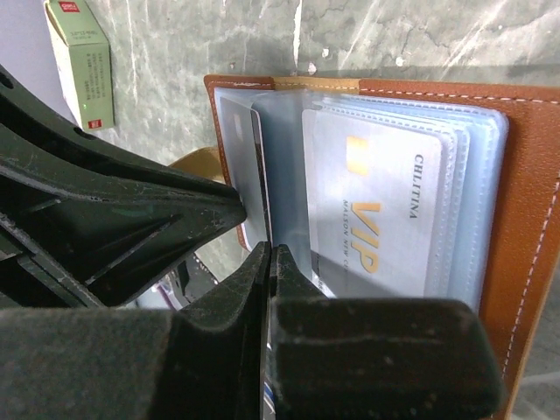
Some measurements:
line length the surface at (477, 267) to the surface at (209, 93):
0.15 meters.
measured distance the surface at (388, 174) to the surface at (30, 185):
0.11 meters.
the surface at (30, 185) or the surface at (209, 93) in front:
The surface at (30, 185).
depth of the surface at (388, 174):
0.09 meters.
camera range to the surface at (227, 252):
0.25 meters.
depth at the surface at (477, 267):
0.09 meters.
